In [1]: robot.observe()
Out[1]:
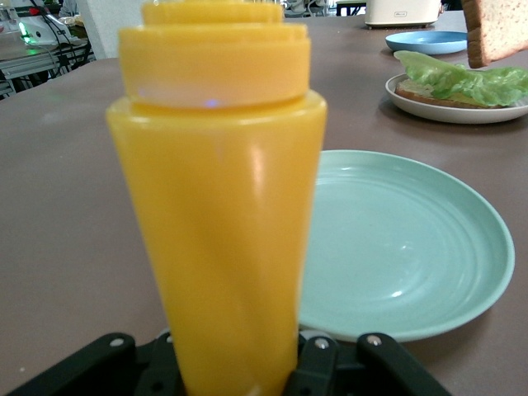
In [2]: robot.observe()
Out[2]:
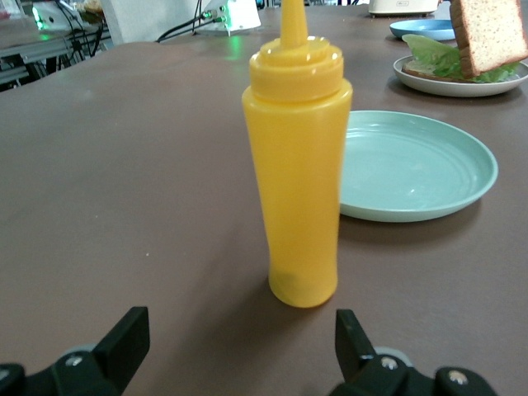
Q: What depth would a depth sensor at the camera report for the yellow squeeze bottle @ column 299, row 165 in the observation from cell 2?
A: 13.5cm
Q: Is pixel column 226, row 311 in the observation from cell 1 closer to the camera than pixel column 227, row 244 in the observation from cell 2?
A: yep
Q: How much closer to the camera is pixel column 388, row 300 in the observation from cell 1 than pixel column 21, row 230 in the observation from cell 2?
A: 9.8cm
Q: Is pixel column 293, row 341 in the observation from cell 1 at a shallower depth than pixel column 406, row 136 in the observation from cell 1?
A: yep
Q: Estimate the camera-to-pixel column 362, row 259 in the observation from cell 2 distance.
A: 22.8cm
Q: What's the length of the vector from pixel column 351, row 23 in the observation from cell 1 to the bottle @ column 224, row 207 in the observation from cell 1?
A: 135.1cm
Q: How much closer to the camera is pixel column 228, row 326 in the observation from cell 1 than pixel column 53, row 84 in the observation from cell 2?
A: 60.3cm
